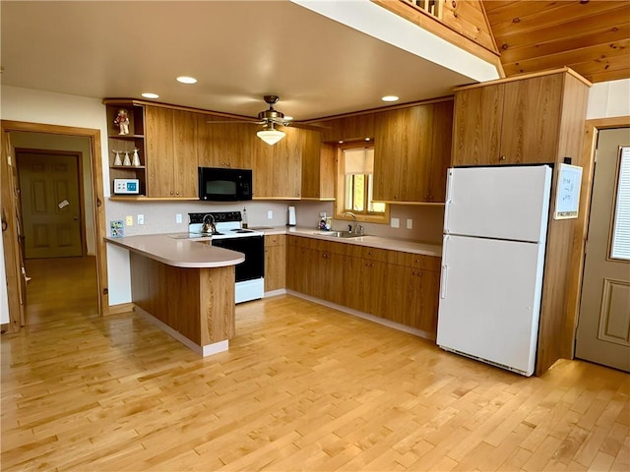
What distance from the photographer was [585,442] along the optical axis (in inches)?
89.6

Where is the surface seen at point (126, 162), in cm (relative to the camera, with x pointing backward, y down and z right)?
(-419, -81, -209)

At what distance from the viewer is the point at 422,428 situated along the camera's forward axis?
236cm

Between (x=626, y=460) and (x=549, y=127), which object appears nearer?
(x=626, y=460)

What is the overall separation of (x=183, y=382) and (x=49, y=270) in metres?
5.12

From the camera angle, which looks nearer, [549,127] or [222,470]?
[222,470]

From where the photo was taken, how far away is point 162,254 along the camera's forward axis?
10.7ft

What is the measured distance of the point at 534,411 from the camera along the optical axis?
2.57 meters

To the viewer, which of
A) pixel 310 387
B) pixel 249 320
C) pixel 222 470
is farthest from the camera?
pixel 249 320

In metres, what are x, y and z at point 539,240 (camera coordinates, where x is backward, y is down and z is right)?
(-2.82, 0.03, 1.67)

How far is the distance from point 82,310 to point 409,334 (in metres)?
3.78

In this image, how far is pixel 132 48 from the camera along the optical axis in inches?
101

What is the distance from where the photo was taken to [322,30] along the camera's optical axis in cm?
221

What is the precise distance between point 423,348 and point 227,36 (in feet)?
9.92

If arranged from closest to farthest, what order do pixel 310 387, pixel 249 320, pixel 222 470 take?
pixel 222 470
pixel 310 387
pixel 249 320

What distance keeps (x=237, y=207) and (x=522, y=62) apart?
3.74 metres

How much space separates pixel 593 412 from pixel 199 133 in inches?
180

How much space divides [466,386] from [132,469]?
7.49ft

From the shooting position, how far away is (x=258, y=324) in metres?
4.11

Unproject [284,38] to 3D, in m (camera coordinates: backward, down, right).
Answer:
(-2.35, -1.22, -0.19)

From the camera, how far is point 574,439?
2.29 meters

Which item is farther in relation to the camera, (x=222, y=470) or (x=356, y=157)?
(x=356, y=157)

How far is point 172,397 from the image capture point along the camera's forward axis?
2.65 meters
